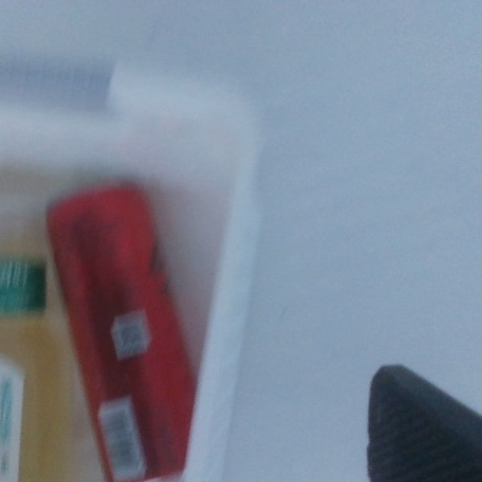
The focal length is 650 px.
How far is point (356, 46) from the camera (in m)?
0.347
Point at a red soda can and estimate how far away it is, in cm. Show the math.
Position in the image: (125, 337)
Opposite edges: (77, 350), (179, 325)
Size in pixels = √((179 - 77)² + (350 - 325)²) = 105 px
Actual size ≈ 5.4 cm
Distance from the camera = focal length · actual size / size in pixels = 650 · 5.4 / 105 = 33.4 cm
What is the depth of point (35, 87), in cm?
25.7
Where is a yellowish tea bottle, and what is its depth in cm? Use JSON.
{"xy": [3, 394], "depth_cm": 32.5}
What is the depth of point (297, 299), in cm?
34.6
